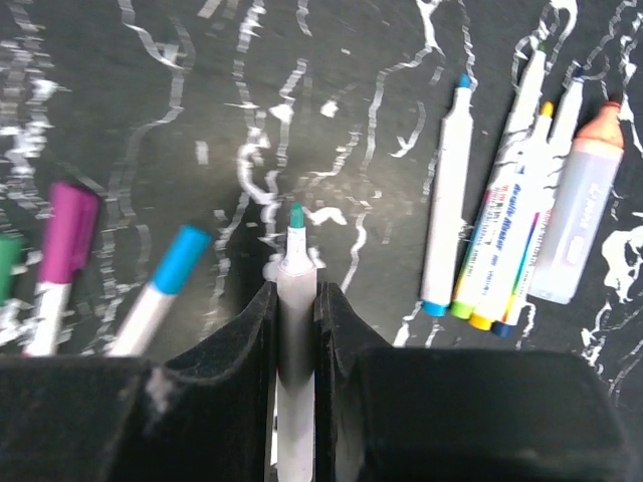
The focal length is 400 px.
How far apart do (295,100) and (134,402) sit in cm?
16.2

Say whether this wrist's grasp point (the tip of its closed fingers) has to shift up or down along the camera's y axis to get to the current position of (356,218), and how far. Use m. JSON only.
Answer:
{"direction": "up", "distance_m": 0.029}

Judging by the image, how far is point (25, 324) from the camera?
17.2 cm

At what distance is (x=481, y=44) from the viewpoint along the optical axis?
0.596 ft

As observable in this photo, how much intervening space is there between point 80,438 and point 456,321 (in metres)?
0.19

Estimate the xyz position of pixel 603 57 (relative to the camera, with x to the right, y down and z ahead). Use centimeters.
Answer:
(13.7, -9.1, 19.0)

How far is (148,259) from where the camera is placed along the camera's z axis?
0.17 m

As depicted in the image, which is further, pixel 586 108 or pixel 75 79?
pixel 586 108

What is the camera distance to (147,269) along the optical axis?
176 millimetres

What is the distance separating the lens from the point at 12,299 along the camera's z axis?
0.17 meters

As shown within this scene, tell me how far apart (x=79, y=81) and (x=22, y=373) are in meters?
0.17

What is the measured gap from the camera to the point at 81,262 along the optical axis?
0.556 feet

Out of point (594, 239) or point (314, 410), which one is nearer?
point (314, 410)

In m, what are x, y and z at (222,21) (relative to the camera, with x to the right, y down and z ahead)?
(-0.042, -0.094, 0.165)

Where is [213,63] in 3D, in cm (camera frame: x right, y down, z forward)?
(-4.6, -7.7, 16.7)

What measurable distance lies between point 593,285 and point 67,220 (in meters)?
0.25

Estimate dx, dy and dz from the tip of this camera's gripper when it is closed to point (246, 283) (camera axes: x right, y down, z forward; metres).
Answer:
(-0.027, 0.001, 0.033)

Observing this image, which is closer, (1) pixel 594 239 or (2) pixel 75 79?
(2) pixel 75 79

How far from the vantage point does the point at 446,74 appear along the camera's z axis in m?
0.18

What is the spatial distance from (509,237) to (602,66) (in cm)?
9.6

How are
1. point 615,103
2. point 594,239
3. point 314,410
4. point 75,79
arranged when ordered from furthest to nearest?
point 594,239 > point 615,103 > point 75,79 > point 314,410

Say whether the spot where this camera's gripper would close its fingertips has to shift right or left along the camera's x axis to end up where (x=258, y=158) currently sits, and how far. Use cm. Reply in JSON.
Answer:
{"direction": "left", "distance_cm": 2.0}

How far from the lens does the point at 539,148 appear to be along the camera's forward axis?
0.18 meters

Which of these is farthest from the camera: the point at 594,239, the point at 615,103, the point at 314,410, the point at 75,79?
the point at 594,239

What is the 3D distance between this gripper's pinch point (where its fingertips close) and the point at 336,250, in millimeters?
42

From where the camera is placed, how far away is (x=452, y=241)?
0.18 m

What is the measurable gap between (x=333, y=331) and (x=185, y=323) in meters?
0.11
